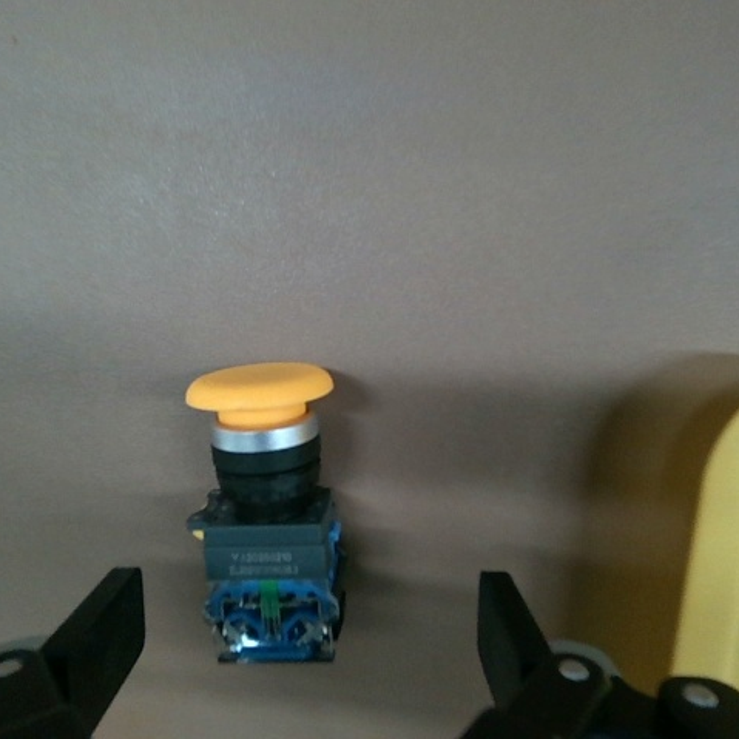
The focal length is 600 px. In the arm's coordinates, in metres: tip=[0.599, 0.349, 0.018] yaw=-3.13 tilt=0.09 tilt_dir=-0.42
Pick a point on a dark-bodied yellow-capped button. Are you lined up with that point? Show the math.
Dark-bodied yellow-capped button: pixel (264, 508)
Spot straight below the gripper: (317, 588)
Gap right in the picture ≈ -0.013 m
Gap up in the picture ≈ 0.025 m
Picture right, in the arm's axes = (cos(yaw), sin(yaw)) = (cos(-3.13), sin(-3.13)) = (-1.000, -0.012)
Picture up, in the arm's axes = (-sin(yaw), cos(yaw)) = (0.012, -1.000)
Move = gap right · picture right + gap up · picture up = -0.013 · (-1.000, -0.012) + 0.025 · (0.012, -1.000) = (0.013, -0.025) m
Goal = tip + move = (0.599, 0.349) + (0.013, -0.025) = (0.612, 0.324) m
Distance to move = √(0.013² + (-0.025)²) = 0.028 m
Lined up (within 0.02 m)? 0.028 ≥ 0.02, so no
